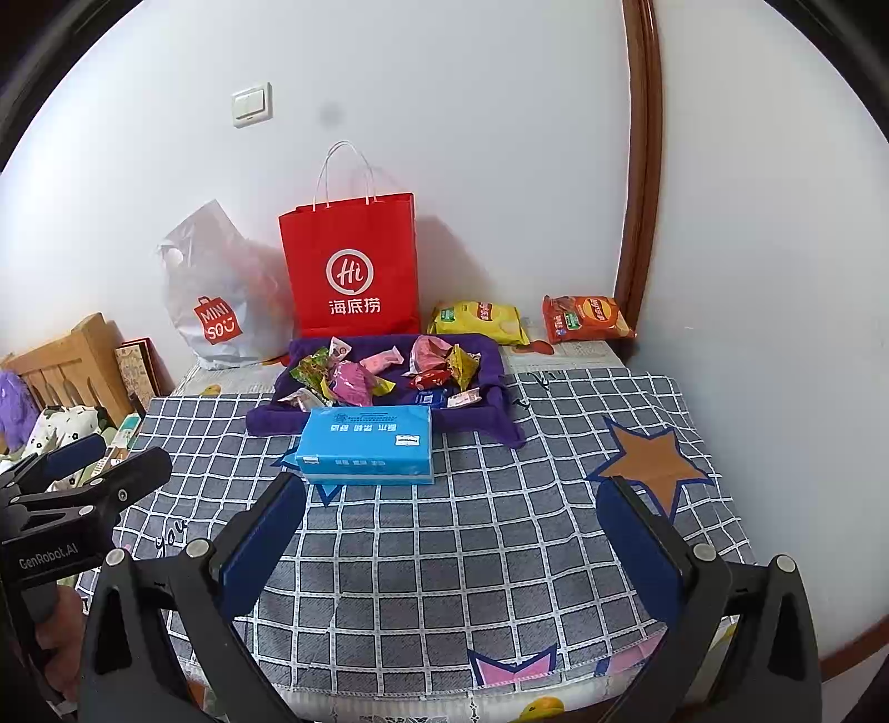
width of the blue tissue pack less than 200 millimetres?
Options: No | Yes
Answer: Yes
If you start at the purple cloth located at (267, 416) and move toward the red paper bag located at (350, 266) in the picture, do you go down or up?
Options: down | up
Answer: up
The grey plastic shopping bag located at (217, 300) is the destination. Which way should the orange-red chip bag located at (587, 317) be pushed: left or right?
Options: left | right
Answer: left
Relative to the red paper bag located at (350, 266), is the orange-red chip bag located at (587, 317) on the left or the right in the image?
Options: left | right
Answer: right
